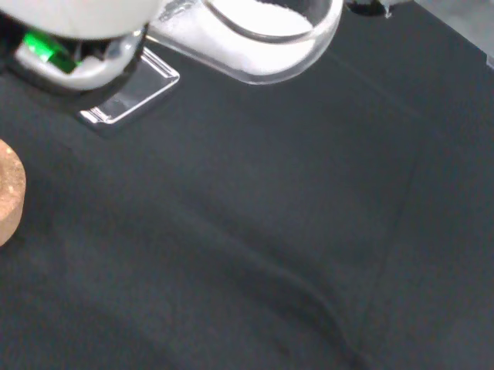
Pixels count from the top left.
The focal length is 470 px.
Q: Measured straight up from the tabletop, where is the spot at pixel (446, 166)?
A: 0.0 centimetres
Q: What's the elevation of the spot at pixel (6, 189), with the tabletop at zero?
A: 3.2 centimetres
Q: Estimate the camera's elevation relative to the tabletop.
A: 26.9 centimetres
